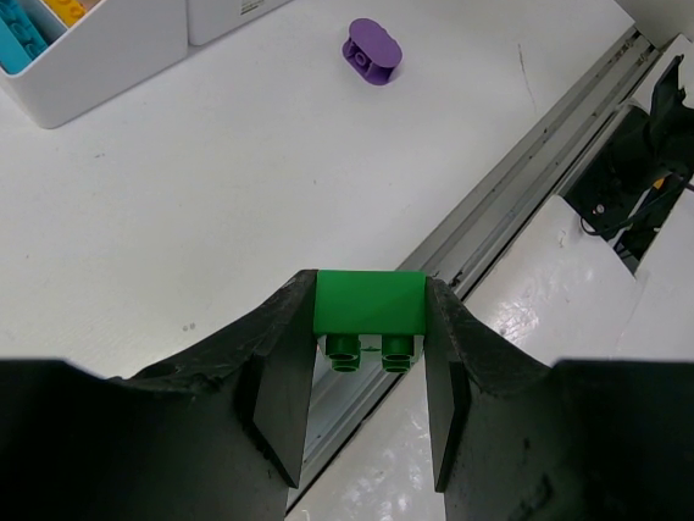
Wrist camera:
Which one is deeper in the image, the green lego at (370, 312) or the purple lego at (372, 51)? purple lego
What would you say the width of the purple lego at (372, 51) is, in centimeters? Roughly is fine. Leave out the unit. 6
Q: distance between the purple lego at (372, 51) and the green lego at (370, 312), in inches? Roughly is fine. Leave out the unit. 16
